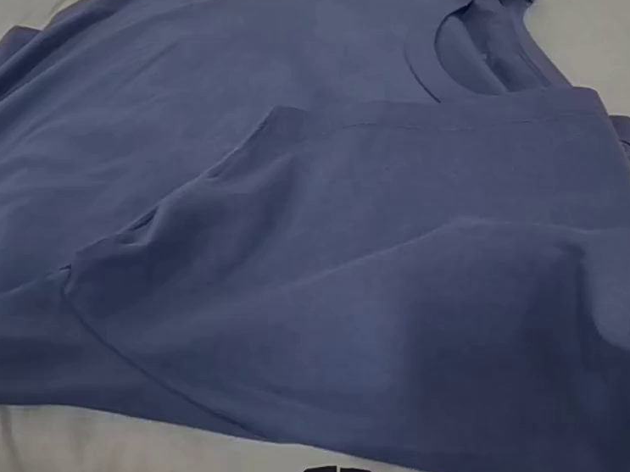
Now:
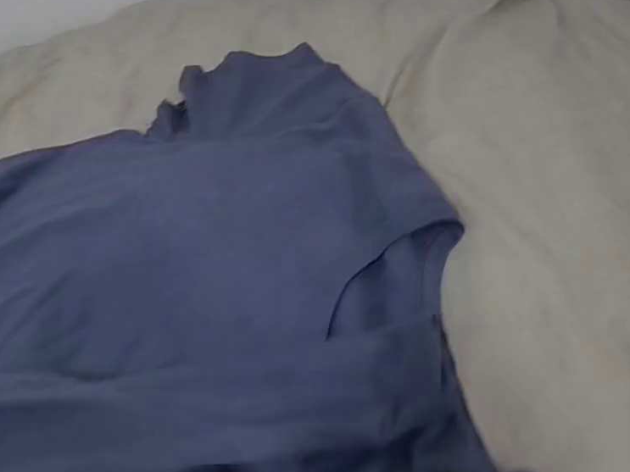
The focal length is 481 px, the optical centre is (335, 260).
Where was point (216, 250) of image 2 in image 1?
[323, 12]
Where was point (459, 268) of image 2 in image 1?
[535, 14]
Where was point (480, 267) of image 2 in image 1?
[552, 16]
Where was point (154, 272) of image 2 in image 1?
[267, 30]
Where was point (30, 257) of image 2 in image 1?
[137, 42]
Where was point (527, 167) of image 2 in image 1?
out of view
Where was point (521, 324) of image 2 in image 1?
[593, 42]
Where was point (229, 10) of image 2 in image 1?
out of view
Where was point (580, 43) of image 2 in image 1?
out of view
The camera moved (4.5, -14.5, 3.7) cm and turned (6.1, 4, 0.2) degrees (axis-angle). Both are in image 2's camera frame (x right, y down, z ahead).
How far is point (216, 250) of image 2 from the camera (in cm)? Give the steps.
Same point in image 1: (323, 12)
Lens distortion: too large to triangulate
Depth ~ 31.3 cm
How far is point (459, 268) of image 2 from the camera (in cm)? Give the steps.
Same point in image 1: (535, 14)
Lens distortion: too large to triangulate
Depth ~ 27.6 cm
